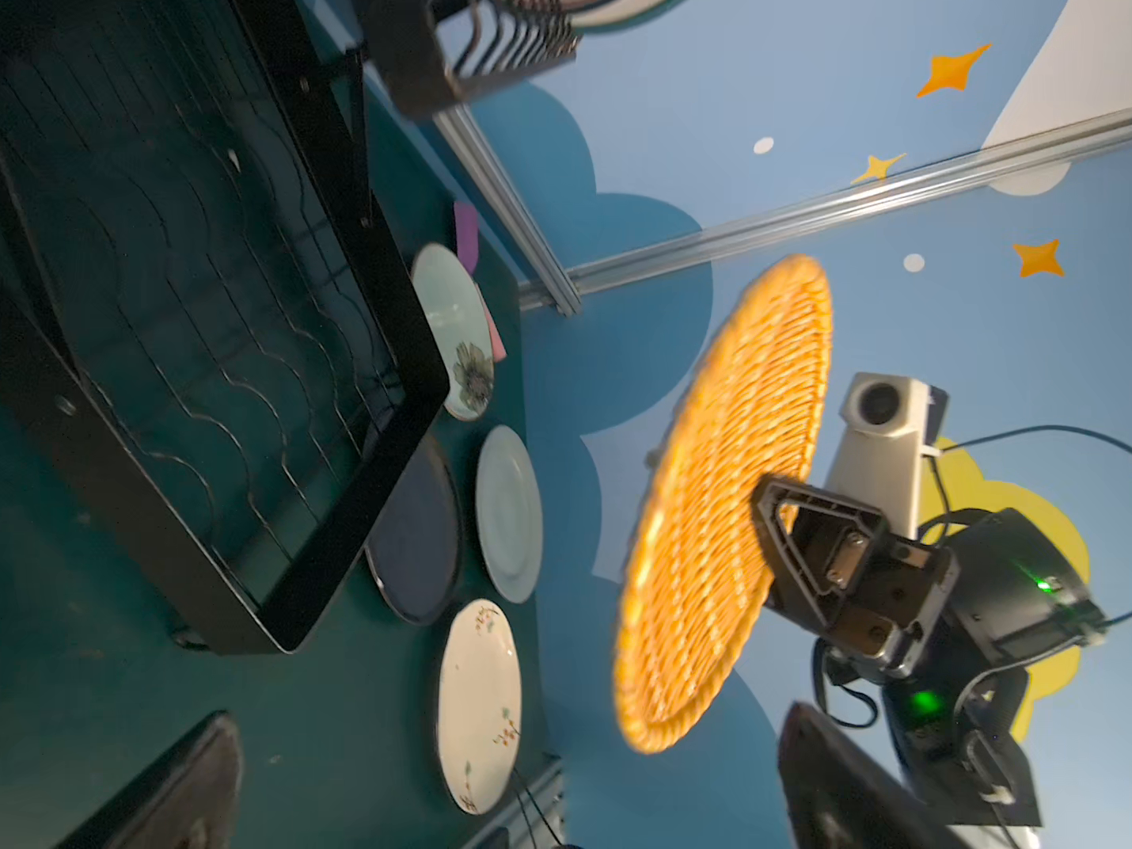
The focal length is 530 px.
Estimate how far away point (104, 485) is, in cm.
23.5
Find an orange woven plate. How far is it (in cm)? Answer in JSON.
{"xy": [750, 411], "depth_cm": 22.5}
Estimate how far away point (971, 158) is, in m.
0.751
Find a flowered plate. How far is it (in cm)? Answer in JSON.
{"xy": [444, 286], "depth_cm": 64.1}
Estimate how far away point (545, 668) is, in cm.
84.4
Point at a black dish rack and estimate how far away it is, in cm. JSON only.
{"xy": [48, 98], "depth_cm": 26.8}
